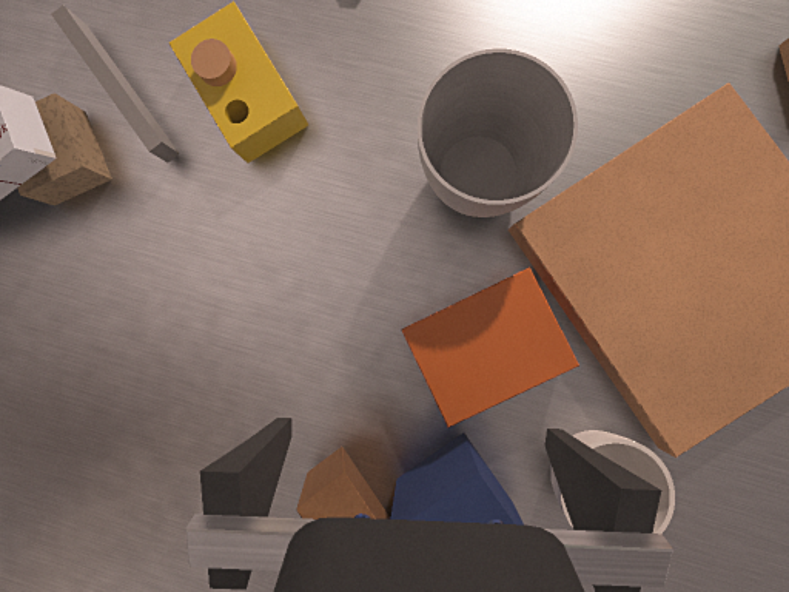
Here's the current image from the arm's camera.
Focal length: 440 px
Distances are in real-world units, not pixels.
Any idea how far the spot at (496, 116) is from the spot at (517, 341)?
5.7 inches.
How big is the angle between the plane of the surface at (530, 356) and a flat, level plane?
0°.
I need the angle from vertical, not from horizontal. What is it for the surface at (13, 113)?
15°.
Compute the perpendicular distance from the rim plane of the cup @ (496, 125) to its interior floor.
3.0 inches.
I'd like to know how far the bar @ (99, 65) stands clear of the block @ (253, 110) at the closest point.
1.5 inches.
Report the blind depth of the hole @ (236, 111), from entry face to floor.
0.9 inches.
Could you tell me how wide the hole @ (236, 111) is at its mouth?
0.6 inches.
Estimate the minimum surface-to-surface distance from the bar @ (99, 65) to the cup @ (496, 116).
7.0 inches.
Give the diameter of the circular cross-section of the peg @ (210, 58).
1.0 inches.
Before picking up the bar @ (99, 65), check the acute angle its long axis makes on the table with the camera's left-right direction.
53°.
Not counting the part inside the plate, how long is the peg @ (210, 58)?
0.4 inches.
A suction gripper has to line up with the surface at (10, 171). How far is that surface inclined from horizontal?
90°.
